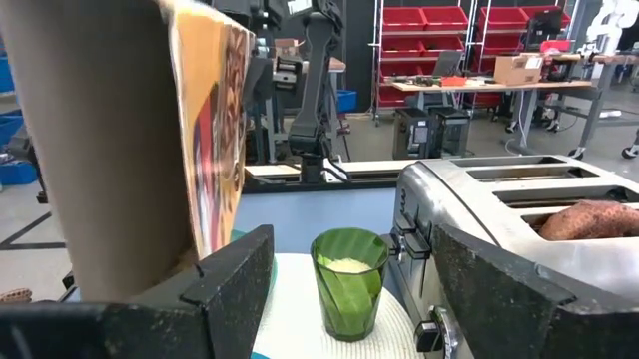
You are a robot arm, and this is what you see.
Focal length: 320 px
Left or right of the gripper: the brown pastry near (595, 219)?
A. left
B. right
B. right
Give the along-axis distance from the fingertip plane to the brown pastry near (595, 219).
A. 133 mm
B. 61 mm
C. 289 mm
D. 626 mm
A. 133 mm
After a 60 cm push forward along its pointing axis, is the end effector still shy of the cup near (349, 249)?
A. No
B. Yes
A. No
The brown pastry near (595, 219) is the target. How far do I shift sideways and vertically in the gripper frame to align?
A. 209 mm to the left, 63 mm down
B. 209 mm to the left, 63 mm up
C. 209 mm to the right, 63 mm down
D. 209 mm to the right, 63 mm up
C. 209 mm to the right, 63 mm down
